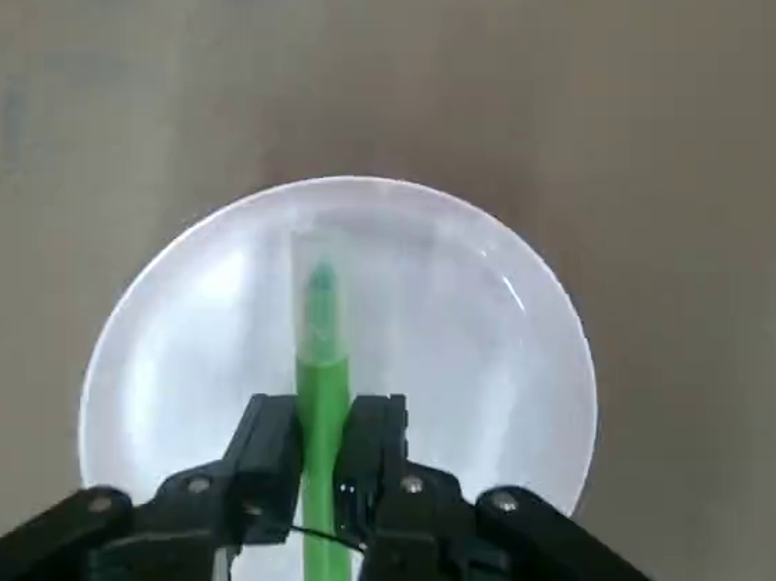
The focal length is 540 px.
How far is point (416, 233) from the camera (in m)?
0.19
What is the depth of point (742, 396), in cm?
22.1
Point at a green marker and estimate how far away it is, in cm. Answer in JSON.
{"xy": [333, 405], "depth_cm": 13.7}
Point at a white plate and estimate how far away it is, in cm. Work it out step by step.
Position in the image: (461, 322)
Endpoints: (100, 335), (588, 348)
Size in pixels = √((588 - 100)² + (348 - 335)²) = 488 px
Physical size ≈ 17.0 cm
Distance from the camera = focal length × physical size / size in pixels = 540 × 17.0 / 488 = 18.8 cm
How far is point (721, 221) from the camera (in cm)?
21.0
